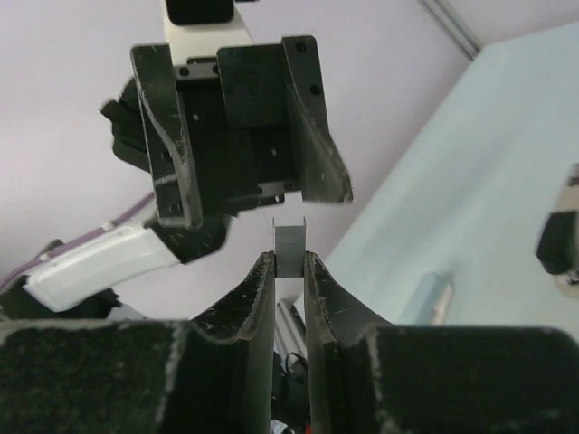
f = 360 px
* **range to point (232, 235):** 30 in
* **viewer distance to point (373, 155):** 32 in
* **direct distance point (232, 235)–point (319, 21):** 19 in
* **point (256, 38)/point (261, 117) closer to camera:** point (261, 117)
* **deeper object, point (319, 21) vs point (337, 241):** point (337, 241)
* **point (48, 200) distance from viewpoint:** 26 in
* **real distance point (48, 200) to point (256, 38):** 20 in
